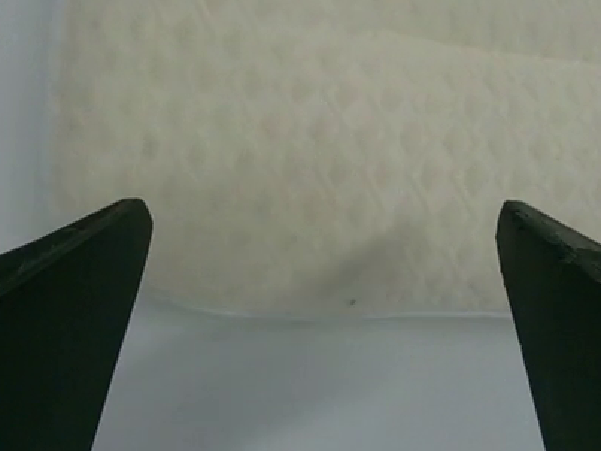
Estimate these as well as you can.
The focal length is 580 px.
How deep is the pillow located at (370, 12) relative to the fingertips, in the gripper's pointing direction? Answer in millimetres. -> 91 millimeters.
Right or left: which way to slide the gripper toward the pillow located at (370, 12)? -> Right.
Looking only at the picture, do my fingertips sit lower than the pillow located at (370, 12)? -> Yes.
